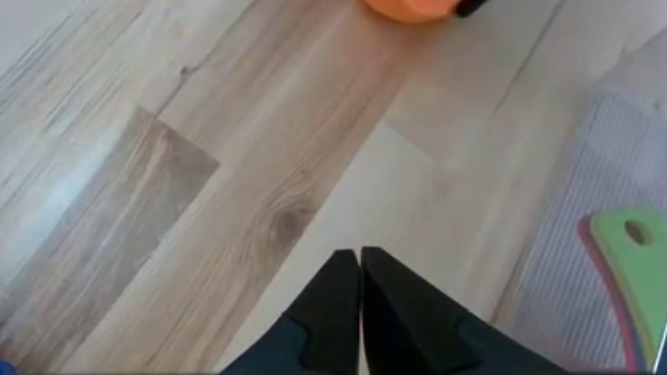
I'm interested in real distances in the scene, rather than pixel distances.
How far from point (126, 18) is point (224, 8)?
0.137 ft

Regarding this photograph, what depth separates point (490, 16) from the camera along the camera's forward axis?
0.27 metres

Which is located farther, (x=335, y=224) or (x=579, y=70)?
(x=579, y=70)

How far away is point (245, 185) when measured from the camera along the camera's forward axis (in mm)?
212

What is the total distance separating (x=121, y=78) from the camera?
8.15 inches

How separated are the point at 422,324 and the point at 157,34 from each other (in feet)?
0.61

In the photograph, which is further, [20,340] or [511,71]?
[511,71]

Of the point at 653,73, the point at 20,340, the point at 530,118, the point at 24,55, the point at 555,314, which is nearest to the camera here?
the point at 20,340

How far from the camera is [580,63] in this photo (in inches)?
10.84

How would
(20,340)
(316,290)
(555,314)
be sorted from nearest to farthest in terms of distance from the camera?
(316,290) < (20,340) < (555,314)

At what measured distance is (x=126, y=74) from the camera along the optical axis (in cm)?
20.8

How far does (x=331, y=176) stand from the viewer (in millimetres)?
223

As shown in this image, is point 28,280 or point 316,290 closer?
point 316,290

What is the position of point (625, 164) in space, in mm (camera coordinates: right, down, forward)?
(147, -11, 268)

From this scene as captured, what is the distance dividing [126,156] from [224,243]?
51 millimetres

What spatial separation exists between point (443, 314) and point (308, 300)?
0.02 meters

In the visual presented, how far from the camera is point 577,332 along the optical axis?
0.785ft

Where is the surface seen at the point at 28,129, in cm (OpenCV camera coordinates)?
(-11.6, -2.2, 19.2)

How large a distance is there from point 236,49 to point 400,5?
0.07 metres

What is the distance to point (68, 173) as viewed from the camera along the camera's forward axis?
0.634 feet

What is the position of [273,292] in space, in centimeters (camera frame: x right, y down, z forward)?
(-2.4, 4.1, 20.5)

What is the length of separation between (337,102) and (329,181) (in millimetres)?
36

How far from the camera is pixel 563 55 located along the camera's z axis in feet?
0.90
